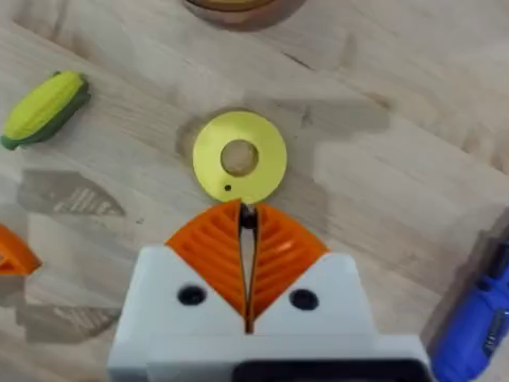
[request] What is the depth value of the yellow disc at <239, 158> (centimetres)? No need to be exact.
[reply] 37 centimetres.
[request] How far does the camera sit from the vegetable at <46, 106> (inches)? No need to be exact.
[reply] 13 inches.
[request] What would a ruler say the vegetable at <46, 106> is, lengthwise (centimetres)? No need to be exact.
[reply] 10 centimetres.
